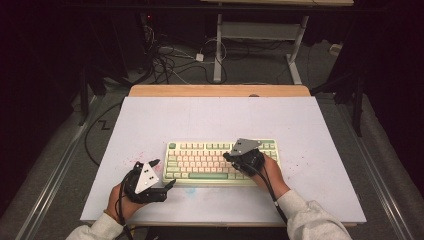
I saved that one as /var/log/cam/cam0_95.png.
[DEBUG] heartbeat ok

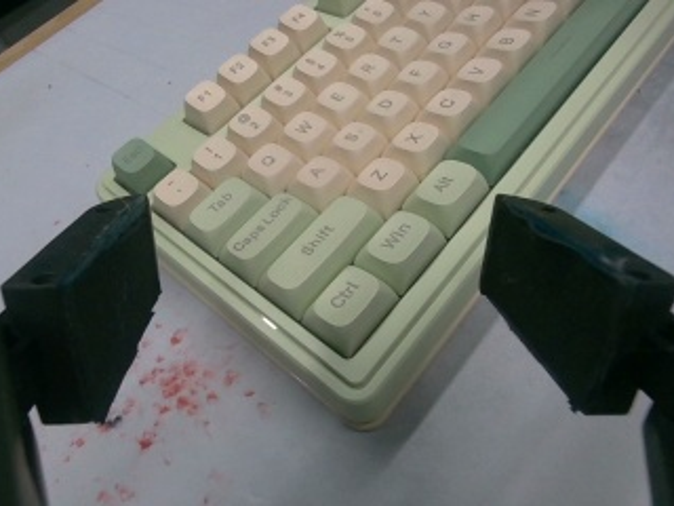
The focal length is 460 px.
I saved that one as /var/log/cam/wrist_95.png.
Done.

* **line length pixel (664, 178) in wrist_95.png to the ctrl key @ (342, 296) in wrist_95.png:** 4.6 inches.
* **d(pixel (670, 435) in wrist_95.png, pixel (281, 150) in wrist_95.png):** 5.1 inches.
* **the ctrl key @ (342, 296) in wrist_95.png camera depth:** 4.9 inches.
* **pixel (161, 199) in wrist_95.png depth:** 6.1 inches.
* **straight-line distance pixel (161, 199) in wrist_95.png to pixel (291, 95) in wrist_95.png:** 2.5 inches.
